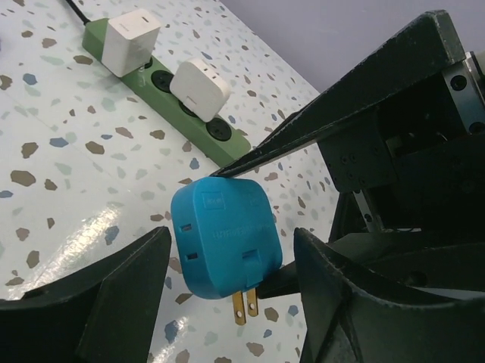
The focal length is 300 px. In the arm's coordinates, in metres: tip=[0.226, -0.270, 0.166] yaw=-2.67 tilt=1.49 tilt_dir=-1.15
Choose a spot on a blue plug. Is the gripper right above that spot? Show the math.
Blue plug: pixel (223, 250)
Spot straight below the gripper: (231, 232)
Error right in the picture ≈ -0.007 m
Error up in the picture ≈ -0.013 m
Picture right, in the arm's axes = (cos(yaw), sin(yaw)) = (cos(-2.67), sin(-2.67)) = (-0.891, -0.454)
Picture up, in the arm's axes = (-sin(yaw), cos(yaw)) = (0.454, -0.891)
Move = error right · picture right + error up · picture up = -0.007 · (-0.891, -0.454) + (-0.013) · (0.454, -0.891) = (0.000, 0.015) m
Target = tip + move = (0.226, -0.270) + (0.000, 0.015) = (0.226, -0.255) m
Length of the move = √(0.000² + 0.015²) = 0.015 m
Lined up (within 0.02 m)? 0.015 < 0.02, so yes
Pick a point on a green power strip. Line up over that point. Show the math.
Green power strip: pixel (190, 125)
Spot straight below the gripper: (231, 232)
Error right in the picture ≈ 0.009 m (measured parallel to the ground, though from here the point appears left of the landing spot)
Error up in the picture ≈ 0.207 m
Picture right, in the arm's axes = (cos(yaw), sin(yaw)) = (cos(-2.67), sin(-2.67)) = (-0.891, -0.454)
Picture up, in the arm's axes = (-sin(yaw), cos(yaw)) = (0.454, -0.891)
Move = error right · picture right + error up · picture up = 0.009 · (-0.891, -0.454) + 0.207 · (0.454, -0.891) = (0.086, -0.189) m
Target = tip + move = (0.226, -0.270) + (0.086, -0.189) = (0.312, -0.459) m
Length of the move = √(0.086² + (-0.189)²) = 0.208 m
Already lined up (within 0.02 m)? 0.208 ≥ 0.02, so no
